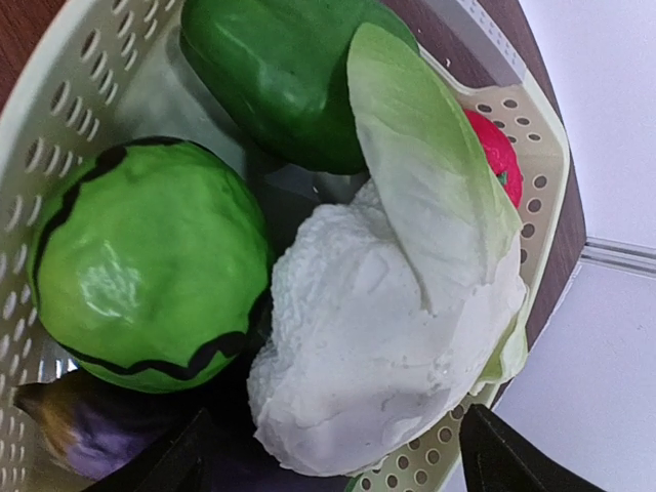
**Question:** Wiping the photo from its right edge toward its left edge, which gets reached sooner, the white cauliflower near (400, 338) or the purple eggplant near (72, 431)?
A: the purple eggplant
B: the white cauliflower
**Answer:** B

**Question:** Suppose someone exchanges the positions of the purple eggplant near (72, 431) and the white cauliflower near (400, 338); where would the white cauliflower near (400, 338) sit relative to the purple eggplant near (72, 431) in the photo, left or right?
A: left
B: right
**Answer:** A

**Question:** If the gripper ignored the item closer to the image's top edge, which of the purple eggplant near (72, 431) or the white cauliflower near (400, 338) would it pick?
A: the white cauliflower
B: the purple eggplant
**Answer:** B

